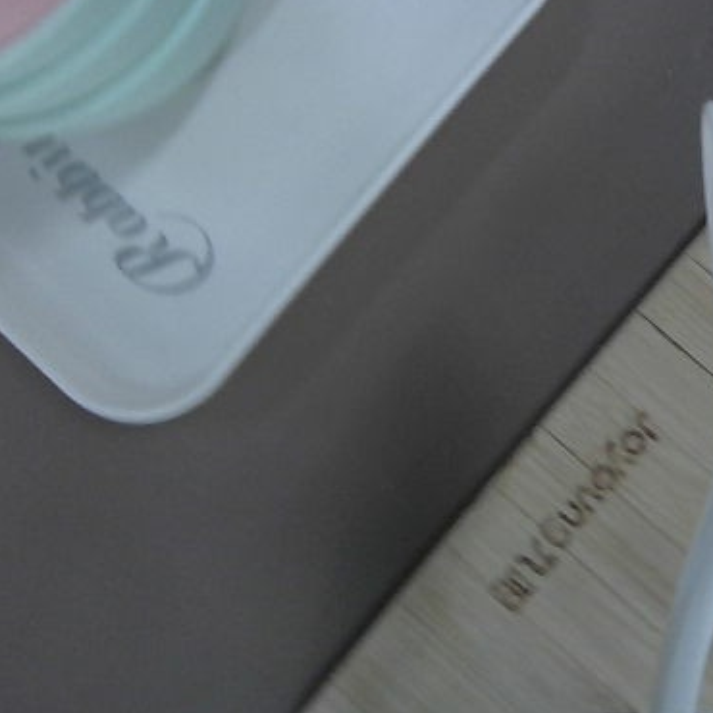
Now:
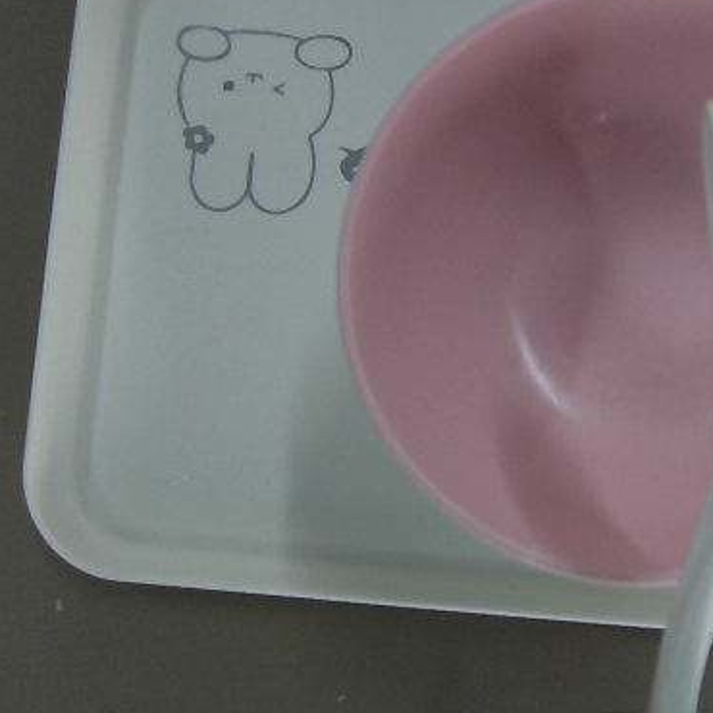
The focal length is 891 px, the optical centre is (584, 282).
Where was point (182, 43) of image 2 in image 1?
out of view
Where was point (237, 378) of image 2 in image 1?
out of view
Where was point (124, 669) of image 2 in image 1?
out of view
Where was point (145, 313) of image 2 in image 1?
out of view
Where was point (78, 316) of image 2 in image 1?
out of view
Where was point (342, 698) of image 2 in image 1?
out of view
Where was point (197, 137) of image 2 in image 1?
out of view
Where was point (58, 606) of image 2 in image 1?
out of view
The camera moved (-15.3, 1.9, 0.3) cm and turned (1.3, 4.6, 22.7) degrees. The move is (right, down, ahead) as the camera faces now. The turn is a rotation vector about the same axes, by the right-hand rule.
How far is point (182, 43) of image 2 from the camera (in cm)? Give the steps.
Match in image 1: out of view, so can't triangulate
Depth ≈ 29.9 cm
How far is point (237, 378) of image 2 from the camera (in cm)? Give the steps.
Match in image 1: out of view, so can't triangulate
Depth ≈ 29.2 cm
